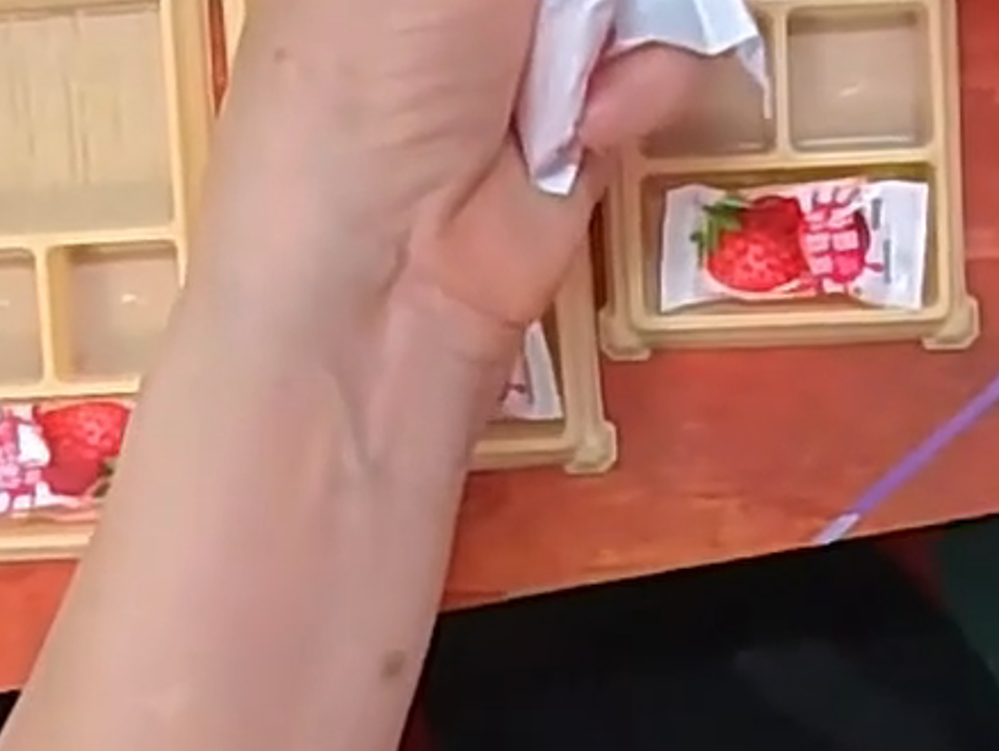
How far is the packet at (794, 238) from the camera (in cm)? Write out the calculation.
Endpoints: (659, 250), (928, 249)
Physical span ≈ 5.8 cm
Apparent span = sqrt((928 - 659)^2 + (250 - 249)^2) = 269 px
Focal length ≈ 1510 px
Distance = focal length * physical span / apparent span = 1510 * 5.8 / 269 = 32.6 cm
